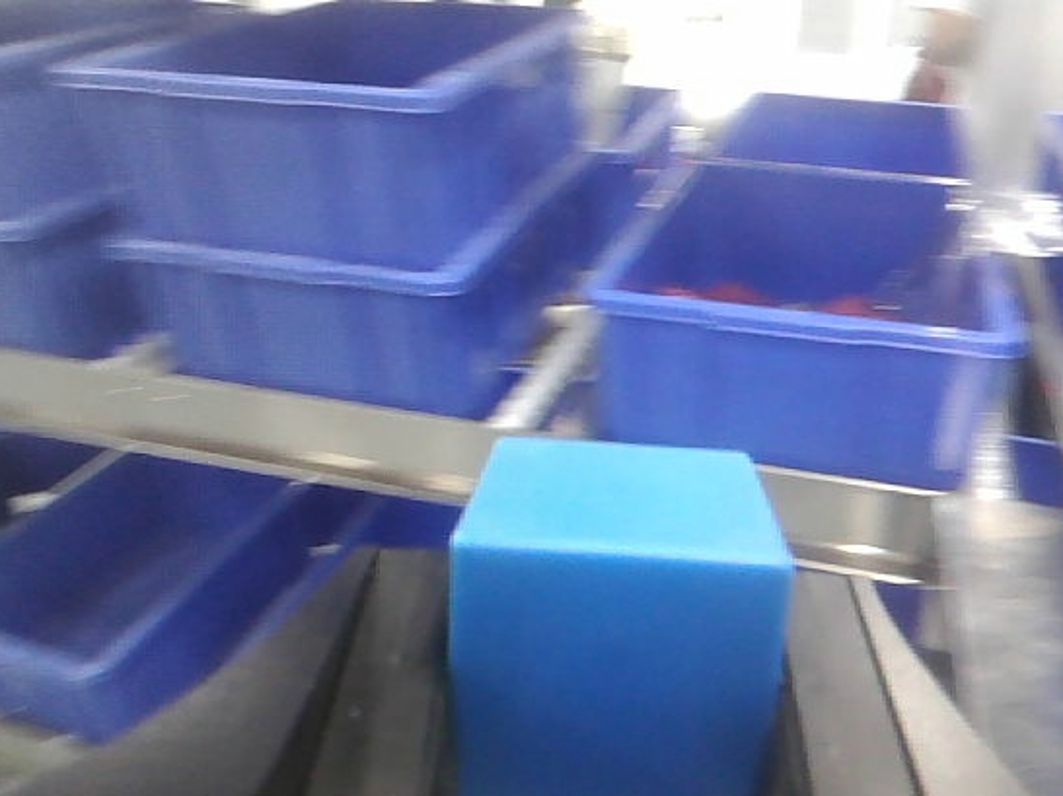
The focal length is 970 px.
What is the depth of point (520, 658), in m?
0.10
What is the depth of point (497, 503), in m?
0.10
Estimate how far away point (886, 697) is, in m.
0.09
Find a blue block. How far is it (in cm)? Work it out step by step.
Position in the image: (623, 573)
Opposite edges: (453, 631), (783, 652)
Size in pixels = √((783 − 453)² + (652 − 631)²) = 331 px
Physical size ≈ 3.3 cm
Distance from the camera = focal length × physical size ÷ size in pixels = 970 × 3.3 ÷ 331 = 9.7 cm
